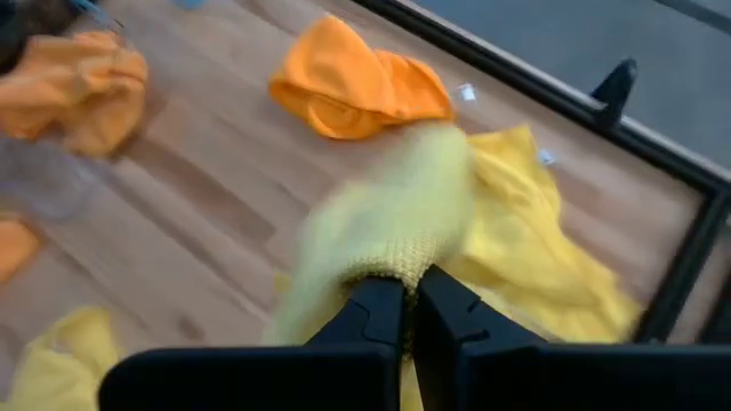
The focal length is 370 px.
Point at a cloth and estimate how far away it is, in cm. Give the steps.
Pixel: (359, 89)
Endpoints: (340, 138), (386, 51)
Apparent span = sqrt((386 - 340)^2 + (138 - 51)^2) = 98 px
Physical span: about 12.8 cm
Distance = focal length * physical span / apparent span = 370 * 12.8 / 98 = 48.3 cm
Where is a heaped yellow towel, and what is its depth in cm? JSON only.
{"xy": [70, 357], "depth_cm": 39.9}
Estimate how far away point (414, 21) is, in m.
0.50
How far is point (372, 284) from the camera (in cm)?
8.3
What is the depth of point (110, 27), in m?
0.54
